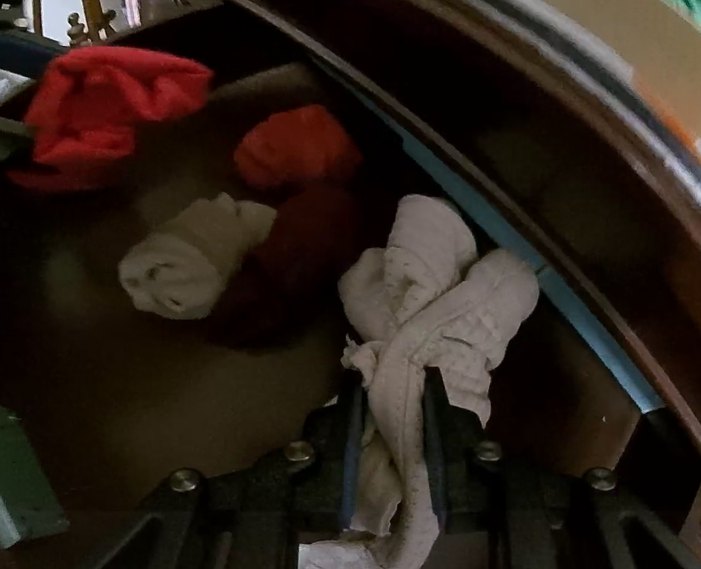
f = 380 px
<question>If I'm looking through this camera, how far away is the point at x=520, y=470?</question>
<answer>Roughly 62 mm.</answer>
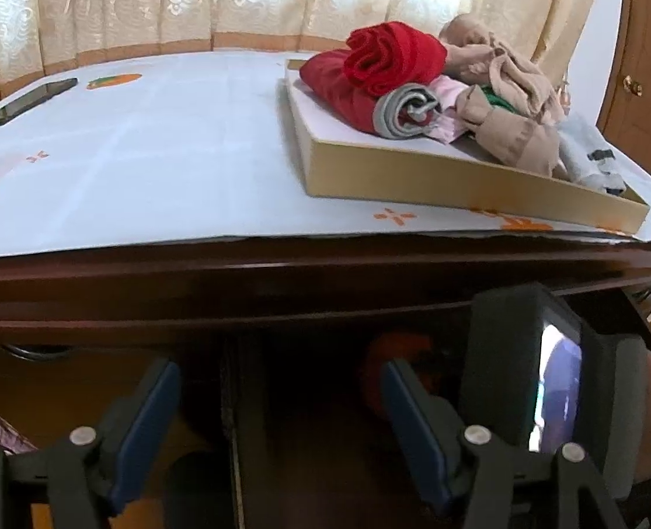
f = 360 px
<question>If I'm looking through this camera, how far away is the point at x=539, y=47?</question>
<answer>Roughly 615 mm.</answer>
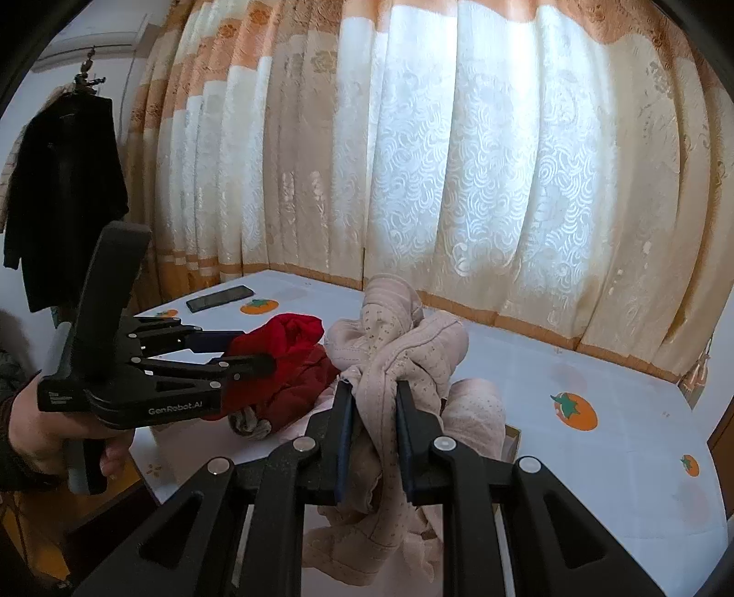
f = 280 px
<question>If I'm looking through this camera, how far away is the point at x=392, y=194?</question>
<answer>Roughly 531 mm.</answer>
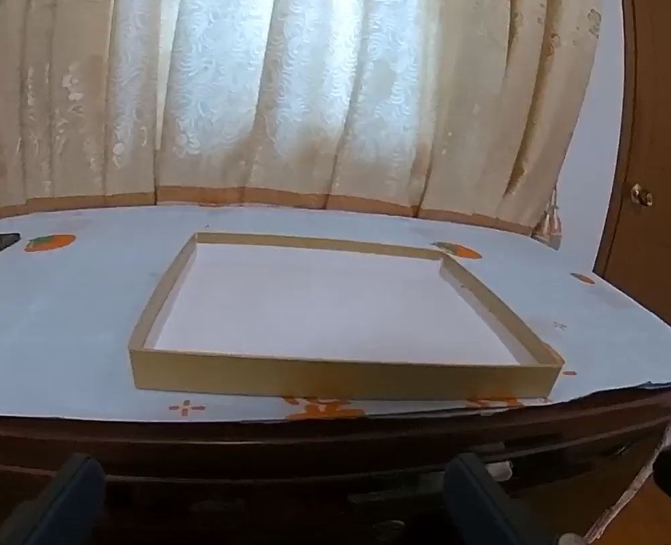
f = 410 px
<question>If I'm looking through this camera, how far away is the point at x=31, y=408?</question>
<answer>Roughly 180 mm.</answer>
